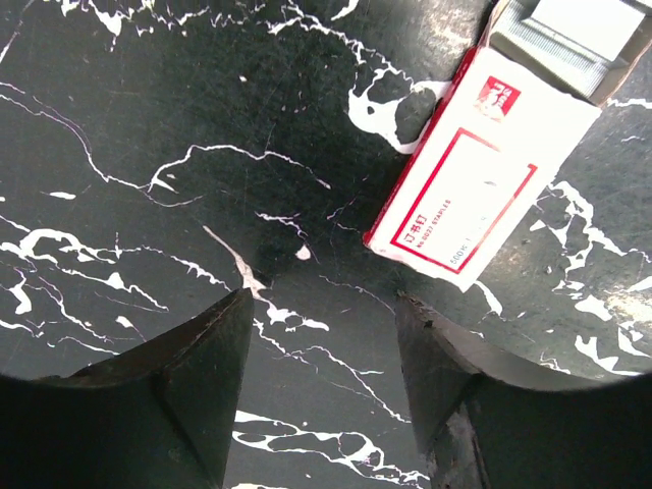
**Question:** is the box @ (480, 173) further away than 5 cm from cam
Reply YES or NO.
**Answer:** YES

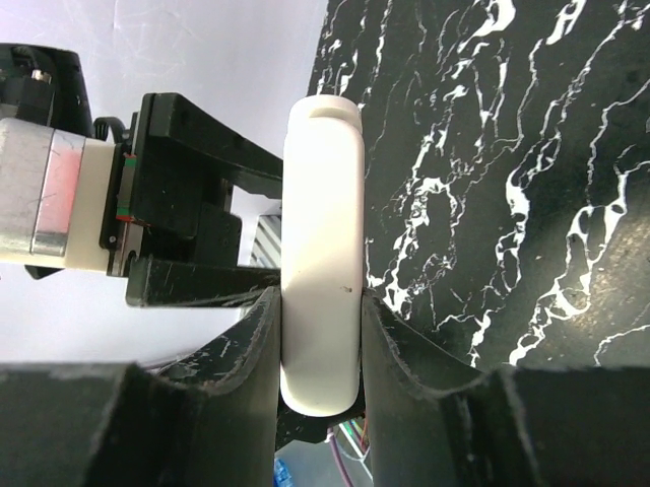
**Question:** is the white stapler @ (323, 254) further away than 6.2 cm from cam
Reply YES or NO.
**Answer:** YES

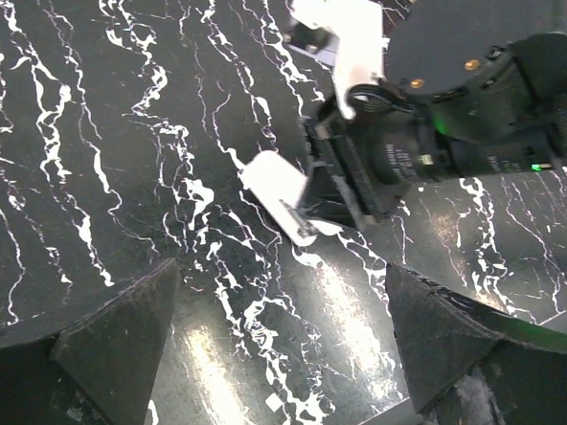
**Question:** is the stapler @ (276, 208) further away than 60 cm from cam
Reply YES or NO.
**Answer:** NO

